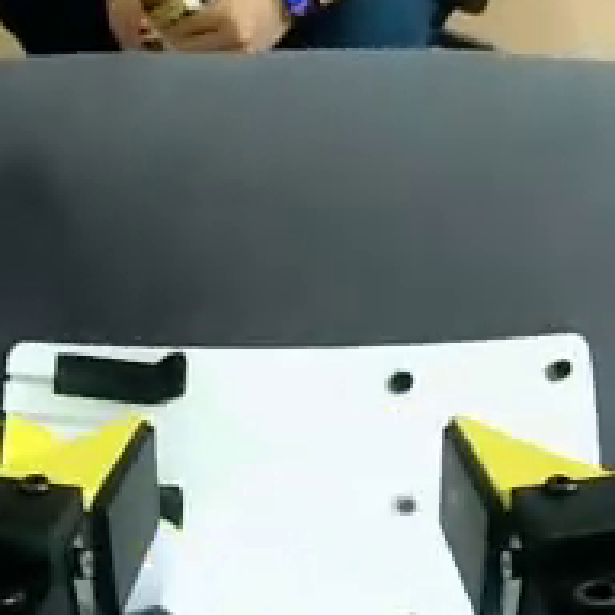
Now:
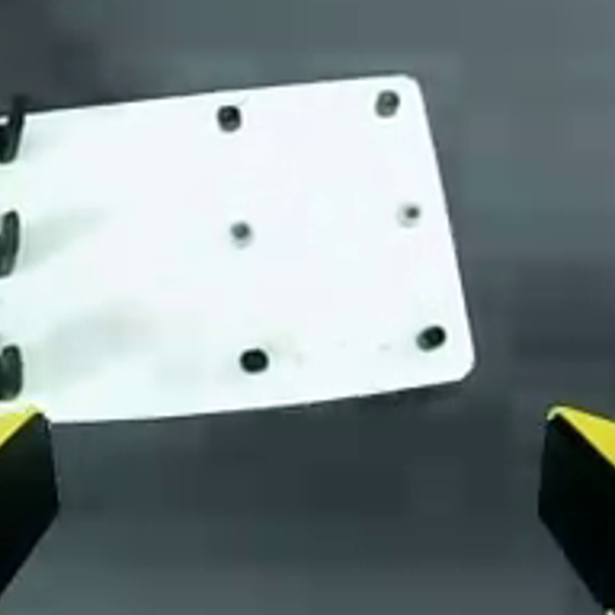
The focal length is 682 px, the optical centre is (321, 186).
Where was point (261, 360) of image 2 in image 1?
out of view
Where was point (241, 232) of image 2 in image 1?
[405, 506]
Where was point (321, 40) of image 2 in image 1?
[492, 288]
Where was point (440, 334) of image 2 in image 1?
hidden
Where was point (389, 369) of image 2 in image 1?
out of view
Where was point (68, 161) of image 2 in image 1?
[224, 413]
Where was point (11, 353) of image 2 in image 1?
out of view
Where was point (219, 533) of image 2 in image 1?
out of view
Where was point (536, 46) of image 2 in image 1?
out of view
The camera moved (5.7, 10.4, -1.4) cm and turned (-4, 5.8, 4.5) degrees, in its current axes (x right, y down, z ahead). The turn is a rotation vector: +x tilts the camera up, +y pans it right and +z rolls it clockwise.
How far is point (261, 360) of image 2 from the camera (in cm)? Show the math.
In image 1: out of view, so can't triangulate
Depth ≈ 28.9 cm
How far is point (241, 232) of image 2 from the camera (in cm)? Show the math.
In image 1: (405, 506)
Lens distortion: too large to triangulate
Depth ≈ 31.2 cm
